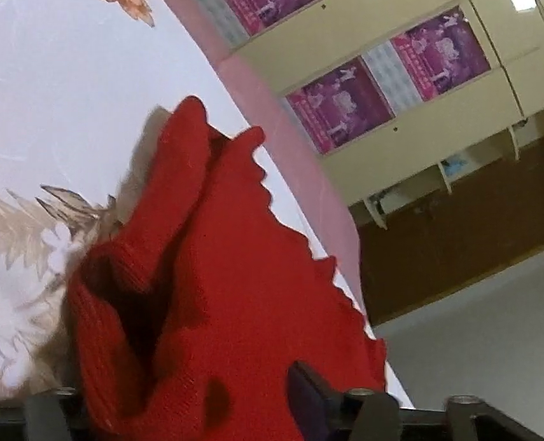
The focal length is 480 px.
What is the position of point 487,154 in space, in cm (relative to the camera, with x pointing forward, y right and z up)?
(304.8, 148.5, 47.4)

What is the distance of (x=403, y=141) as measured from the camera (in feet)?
8.66

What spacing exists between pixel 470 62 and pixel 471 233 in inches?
55.58

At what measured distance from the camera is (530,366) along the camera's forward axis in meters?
2.66

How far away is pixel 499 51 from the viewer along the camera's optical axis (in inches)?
91.19

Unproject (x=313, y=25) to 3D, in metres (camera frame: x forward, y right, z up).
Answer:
(2.381, 0.238, 1.027)

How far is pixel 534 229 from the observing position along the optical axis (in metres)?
3.26

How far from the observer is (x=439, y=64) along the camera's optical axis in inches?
94.71

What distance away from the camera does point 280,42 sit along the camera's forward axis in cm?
244.0

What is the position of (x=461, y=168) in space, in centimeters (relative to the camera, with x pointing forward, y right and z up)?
(312.6, 131.1, 37.7)

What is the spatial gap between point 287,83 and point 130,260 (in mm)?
2514

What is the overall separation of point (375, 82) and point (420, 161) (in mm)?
535

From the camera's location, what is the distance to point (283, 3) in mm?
2338

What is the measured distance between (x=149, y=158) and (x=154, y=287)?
84 mm

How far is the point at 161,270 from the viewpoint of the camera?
0.526 feet

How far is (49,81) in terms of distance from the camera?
6.71 inches

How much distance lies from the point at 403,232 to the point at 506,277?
0.96 m

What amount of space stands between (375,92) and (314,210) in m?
1.23
